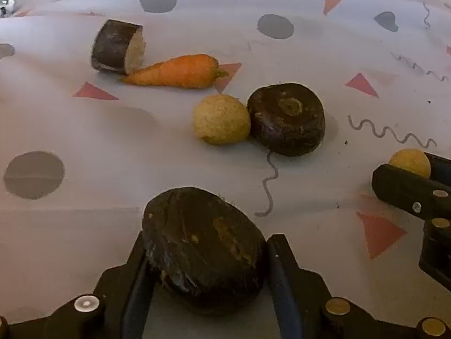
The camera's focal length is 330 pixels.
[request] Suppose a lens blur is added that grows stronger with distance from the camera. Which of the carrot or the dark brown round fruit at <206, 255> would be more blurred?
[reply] the carrot
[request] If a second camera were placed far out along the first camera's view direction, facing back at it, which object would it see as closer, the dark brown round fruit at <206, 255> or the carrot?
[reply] the carrot
